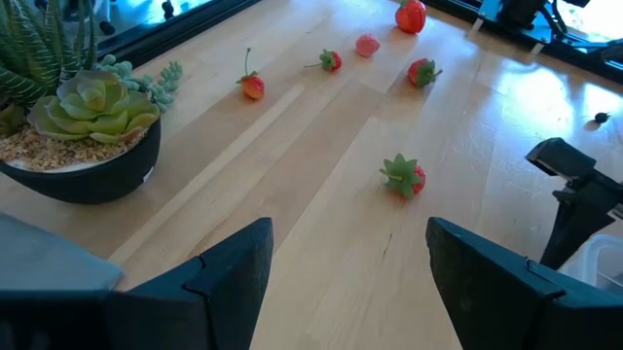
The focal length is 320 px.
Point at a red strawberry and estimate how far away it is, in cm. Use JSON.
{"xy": [422, 76], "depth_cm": 40.0}
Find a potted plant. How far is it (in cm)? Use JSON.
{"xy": [79, 154], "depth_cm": 19.5}
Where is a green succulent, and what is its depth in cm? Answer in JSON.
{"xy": [95, 111], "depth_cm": 19.8}
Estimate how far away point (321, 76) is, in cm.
39.2
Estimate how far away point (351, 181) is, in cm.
29.9
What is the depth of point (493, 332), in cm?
6.9
